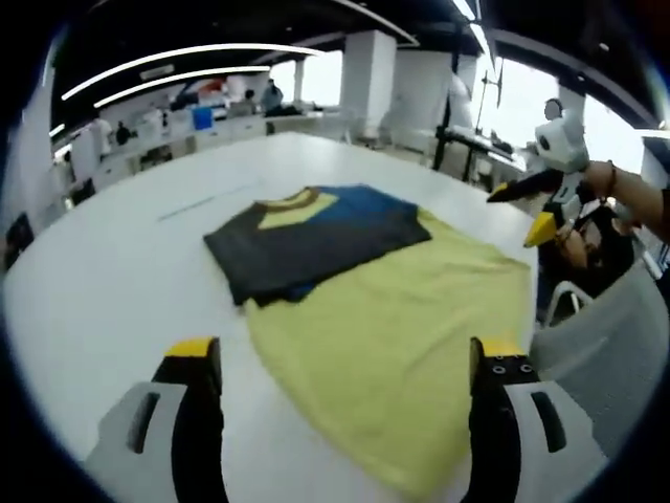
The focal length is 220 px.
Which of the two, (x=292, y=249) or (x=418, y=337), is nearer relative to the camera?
(x=418, y=337)

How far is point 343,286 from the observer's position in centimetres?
23.9

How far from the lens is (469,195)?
1.677 ft

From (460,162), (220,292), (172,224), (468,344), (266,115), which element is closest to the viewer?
(468,344)

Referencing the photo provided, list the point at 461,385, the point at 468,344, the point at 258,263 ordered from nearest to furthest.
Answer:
1. the point at 461,385
2. the point at 468,344
3. the point at 258,263

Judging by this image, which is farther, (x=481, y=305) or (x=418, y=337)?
(x=481, y=305)

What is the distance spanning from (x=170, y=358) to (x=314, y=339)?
0.425 ft

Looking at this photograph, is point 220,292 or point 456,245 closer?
point 220,292

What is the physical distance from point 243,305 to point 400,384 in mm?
165

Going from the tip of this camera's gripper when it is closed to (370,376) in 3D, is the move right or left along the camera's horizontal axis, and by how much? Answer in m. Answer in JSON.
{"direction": "right", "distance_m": 0.024}

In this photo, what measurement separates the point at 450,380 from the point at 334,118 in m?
2.658

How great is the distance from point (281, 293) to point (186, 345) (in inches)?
5.35

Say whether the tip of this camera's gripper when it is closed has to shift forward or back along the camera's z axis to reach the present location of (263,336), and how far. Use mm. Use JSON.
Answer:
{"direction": "forward", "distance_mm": 56}

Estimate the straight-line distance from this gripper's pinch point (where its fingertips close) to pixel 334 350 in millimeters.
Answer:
63

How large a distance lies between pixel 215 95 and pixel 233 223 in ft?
20.384

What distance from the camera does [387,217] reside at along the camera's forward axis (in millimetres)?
360

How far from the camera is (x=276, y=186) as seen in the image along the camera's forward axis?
44.9cm

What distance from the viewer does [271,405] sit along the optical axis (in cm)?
13.3

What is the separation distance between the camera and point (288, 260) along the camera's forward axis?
0.260 m

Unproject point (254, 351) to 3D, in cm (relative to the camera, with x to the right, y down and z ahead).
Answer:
(-7.7, 8.9, 16.9)

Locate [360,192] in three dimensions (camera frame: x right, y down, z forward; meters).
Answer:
(0.033, -0.112, 0.430)

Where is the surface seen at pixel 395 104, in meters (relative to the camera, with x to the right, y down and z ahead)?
(1.060, -2.981, 3.810)

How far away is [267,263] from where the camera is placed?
0.831ft

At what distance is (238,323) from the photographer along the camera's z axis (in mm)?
189

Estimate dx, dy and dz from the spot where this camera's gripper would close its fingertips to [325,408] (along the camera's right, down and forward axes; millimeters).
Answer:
(-11, 66, 9)

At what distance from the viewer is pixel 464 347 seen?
0.575 ft

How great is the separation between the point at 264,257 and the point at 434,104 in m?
4.549
